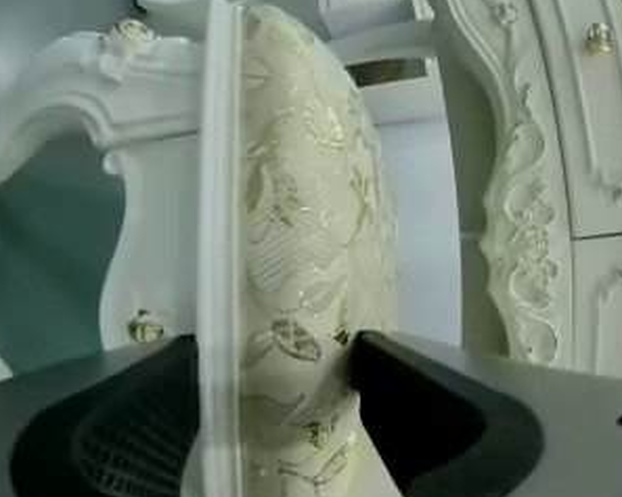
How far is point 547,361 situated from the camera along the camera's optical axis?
0.298 m

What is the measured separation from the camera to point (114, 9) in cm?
40.7

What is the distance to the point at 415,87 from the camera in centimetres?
159.6

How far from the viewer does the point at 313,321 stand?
87mm

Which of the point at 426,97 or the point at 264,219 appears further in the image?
the point at 426,97

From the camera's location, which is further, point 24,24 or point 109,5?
point 109,5

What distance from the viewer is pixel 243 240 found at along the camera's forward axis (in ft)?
0.272

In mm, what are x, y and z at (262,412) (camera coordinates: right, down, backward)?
(-13, 47, -86)

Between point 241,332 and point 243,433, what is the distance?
0.104ft

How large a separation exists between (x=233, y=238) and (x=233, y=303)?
0.017 meters

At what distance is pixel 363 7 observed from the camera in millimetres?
1625

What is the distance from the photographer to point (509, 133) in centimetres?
29.6

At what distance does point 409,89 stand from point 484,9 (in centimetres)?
153.8

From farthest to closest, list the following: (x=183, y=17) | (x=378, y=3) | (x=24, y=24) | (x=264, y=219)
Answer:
(x=378, y=3)
(x=183, y=17)
(x=24, y=24)
(x=264, y=219)

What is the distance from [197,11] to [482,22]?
481 mm

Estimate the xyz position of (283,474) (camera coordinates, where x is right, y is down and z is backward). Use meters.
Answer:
(-0.007, 0.071, -0.091)

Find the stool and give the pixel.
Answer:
(292, 181)

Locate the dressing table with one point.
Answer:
(574,95)

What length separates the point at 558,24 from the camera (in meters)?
0.247
